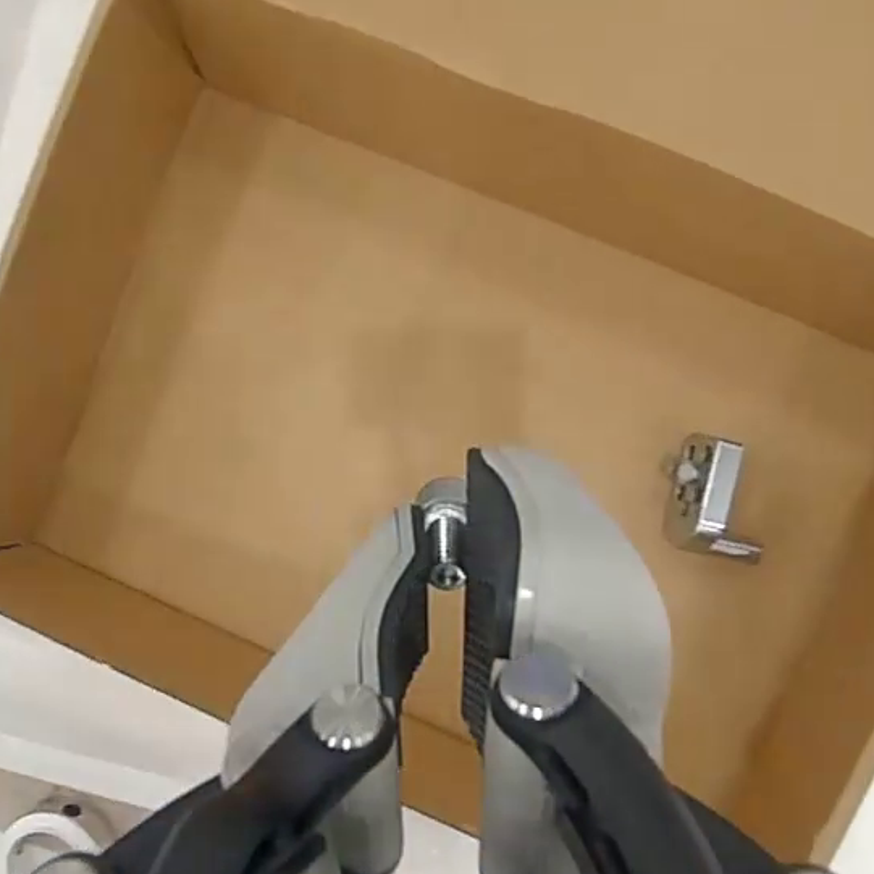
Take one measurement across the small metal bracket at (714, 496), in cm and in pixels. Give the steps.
Real size: about 4.2 cm
Opposite edges: (714, 437), (714, 554)
Apparent size = 554 - 437 = 117 px
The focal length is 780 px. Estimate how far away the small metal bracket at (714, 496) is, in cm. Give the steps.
Depth = focal length * real size / apparent size = 780 * 4.2 / 117 = 28.0 cm
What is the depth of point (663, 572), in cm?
29.8
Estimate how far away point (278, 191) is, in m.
0.301
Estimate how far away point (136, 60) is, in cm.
26.0
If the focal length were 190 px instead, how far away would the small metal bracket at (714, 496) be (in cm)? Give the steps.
Depth = focal length * real size / apparent size = 190 * 4.2 / 117 = 6.8 cm
